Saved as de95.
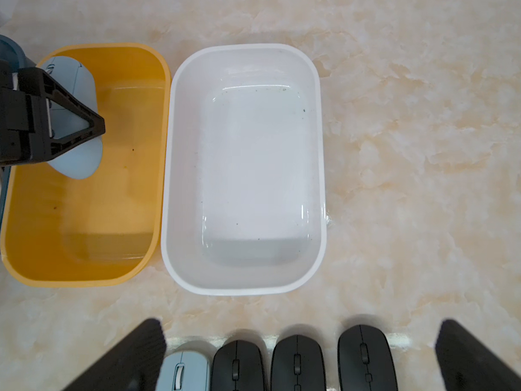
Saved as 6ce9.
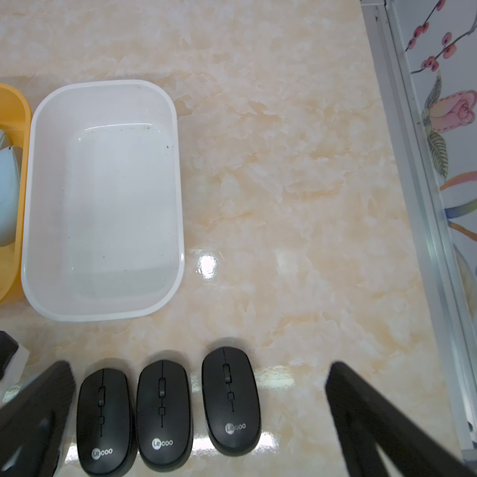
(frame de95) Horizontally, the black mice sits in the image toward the right.
